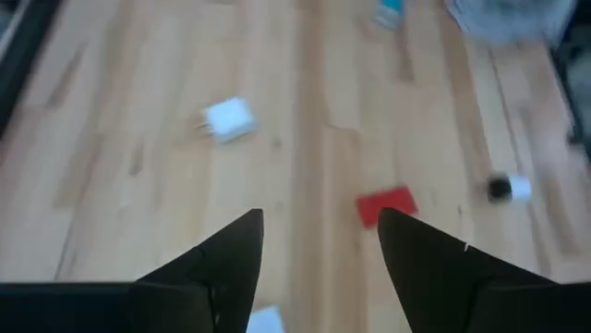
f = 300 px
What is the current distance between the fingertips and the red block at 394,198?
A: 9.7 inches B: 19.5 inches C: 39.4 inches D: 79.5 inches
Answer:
A
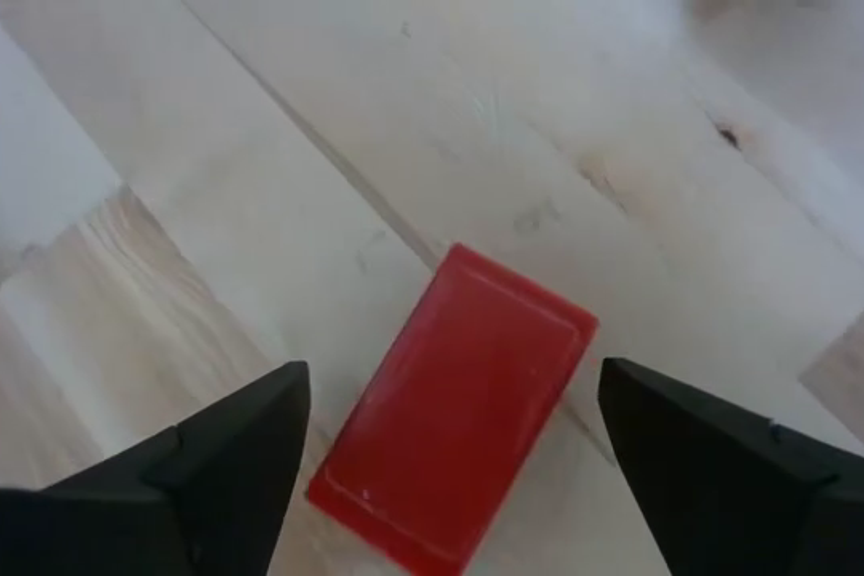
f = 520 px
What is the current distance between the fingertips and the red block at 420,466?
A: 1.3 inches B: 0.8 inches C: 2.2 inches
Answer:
B
